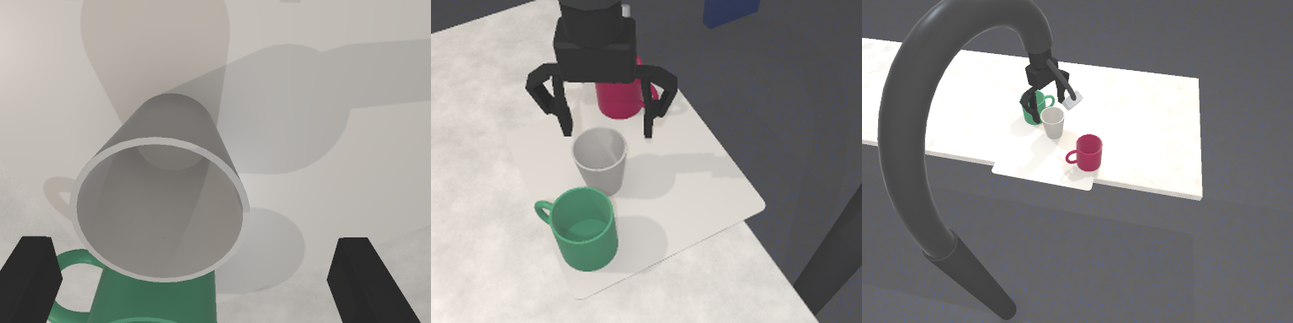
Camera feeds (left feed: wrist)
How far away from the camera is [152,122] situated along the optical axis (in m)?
0.159

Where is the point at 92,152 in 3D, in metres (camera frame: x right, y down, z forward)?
(-0.080, -0.006, 0.236)

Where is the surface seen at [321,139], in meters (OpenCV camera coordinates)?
(0.067, -0.014, 0.239)

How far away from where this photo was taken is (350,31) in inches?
8.16

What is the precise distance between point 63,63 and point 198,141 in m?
0.113

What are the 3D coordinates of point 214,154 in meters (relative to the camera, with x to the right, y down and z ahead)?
(-0.001, -0.003, 0.143)

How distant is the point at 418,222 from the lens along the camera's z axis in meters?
0.274

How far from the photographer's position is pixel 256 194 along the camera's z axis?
25.7 cm

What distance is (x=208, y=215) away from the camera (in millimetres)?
196

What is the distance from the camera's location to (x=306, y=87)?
222 millimetres

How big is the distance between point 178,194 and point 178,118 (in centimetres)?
6.7

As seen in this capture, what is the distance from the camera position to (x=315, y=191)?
10.15 inches

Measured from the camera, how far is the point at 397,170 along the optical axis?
0.251m

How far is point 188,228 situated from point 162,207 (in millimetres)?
24

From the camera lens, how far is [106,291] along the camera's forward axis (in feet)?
0.693
